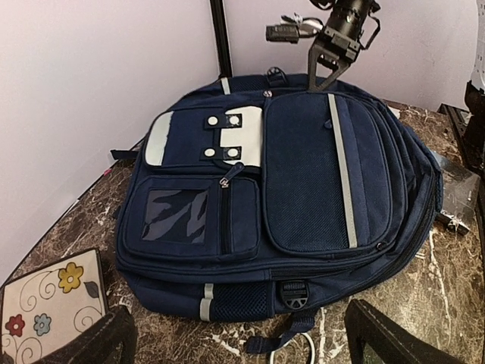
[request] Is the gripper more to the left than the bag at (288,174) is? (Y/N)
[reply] Y
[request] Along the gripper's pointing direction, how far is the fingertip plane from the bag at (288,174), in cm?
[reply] Roughly 20.9cm.
